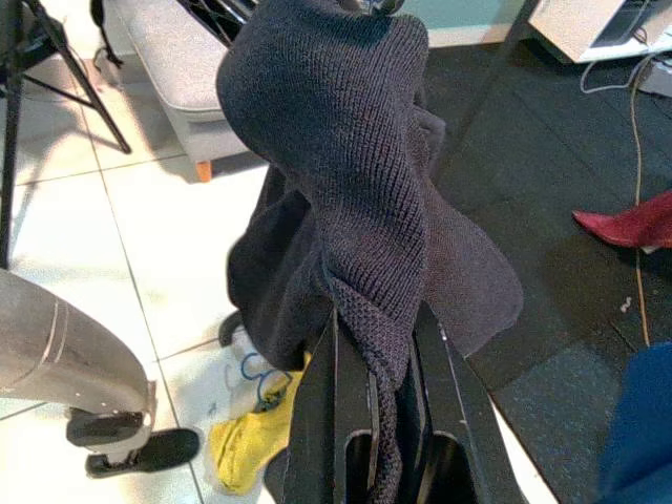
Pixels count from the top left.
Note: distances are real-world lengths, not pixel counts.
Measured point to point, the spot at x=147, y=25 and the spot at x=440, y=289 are 98 cm apart.
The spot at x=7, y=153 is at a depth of 84 cm.
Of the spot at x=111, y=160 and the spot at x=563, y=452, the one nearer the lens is the spot at x=563, y=452.
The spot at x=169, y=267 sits 96 cm from the camera.
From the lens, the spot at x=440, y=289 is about 12 cm away.
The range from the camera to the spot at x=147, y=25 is 87 cm.
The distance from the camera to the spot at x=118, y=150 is 110 cm.
